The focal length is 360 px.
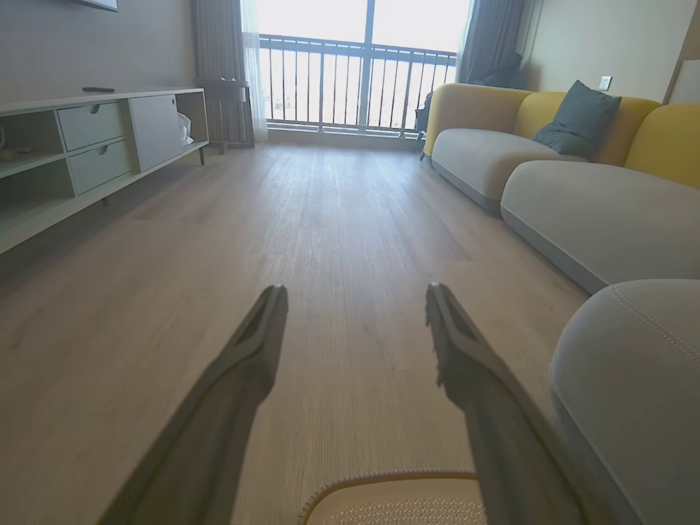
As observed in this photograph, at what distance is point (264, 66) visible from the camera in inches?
137.20

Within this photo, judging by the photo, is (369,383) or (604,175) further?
(604,175)

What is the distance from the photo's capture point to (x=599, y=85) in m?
2.224

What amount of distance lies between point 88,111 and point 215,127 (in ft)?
6.116

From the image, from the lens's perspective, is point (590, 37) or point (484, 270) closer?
point (484, 270)

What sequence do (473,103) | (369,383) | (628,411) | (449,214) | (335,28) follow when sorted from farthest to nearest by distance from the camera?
(335,28) → (473,103) → (449,214) → (369,383) → (628,411)

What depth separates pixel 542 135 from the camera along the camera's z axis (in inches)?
79.51

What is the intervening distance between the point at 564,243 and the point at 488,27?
3.092 meters

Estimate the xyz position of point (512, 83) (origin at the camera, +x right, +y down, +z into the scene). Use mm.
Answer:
(1504, -1666, 3195)

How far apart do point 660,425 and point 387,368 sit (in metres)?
0.527

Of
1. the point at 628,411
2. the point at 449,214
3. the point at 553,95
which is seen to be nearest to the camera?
the point at 628,411

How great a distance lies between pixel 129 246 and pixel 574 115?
7.268 feet

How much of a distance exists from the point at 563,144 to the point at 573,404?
164.5 centimetres

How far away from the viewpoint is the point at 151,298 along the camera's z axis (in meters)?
1.080

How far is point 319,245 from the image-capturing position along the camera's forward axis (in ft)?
4.801

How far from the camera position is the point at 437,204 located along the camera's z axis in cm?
204.3

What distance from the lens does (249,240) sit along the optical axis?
4.830 feet

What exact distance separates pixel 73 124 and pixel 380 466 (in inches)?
55.54

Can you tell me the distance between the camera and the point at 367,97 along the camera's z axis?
367.3 cm

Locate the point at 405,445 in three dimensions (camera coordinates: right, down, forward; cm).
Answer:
(10.3, 34.5, 67.7)

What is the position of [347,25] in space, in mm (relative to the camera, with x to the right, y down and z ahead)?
(-29, -2331, 3430)

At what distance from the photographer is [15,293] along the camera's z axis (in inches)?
42.23

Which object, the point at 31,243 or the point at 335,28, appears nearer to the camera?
the point at 31,243
